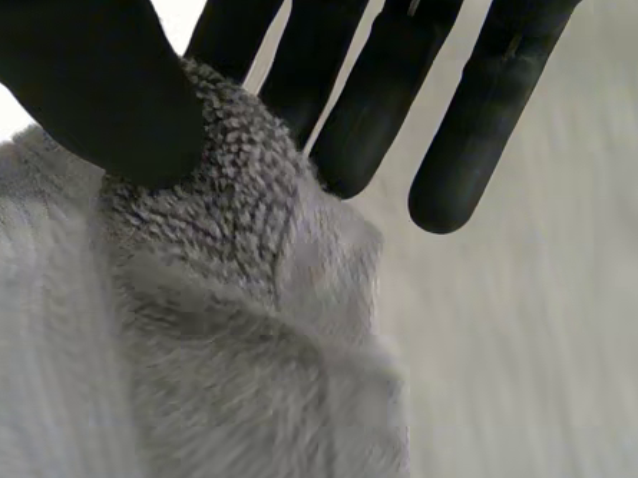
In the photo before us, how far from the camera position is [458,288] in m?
0.567

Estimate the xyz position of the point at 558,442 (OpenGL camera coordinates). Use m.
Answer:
(0.212, -0.182, -0.529)

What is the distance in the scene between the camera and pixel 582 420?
52.8 cm

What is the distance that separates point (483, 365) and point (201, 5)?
472 mm

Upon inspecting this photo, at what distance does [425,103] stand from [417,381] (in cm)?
28.4

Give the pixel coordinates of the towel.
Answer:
(101, 407)

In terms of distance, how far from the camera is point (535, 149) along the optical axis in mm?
570

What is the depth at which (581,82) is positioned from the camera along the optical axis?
569 millimetres

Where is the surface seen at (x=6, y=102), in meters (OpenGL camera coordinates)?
(-0.164, 0.072, -0.279)

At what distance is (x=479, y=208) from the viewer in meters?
0.574

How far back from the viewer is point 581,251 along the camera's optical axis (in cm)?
54.8

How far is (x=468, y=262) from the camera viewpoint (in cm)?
56.9

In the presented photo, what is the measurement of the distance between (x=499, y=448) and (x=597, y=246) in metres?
0.207

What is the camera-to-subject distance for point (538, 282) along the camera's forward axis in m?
0.552

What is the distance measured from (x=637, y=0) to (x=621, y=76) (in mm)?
80
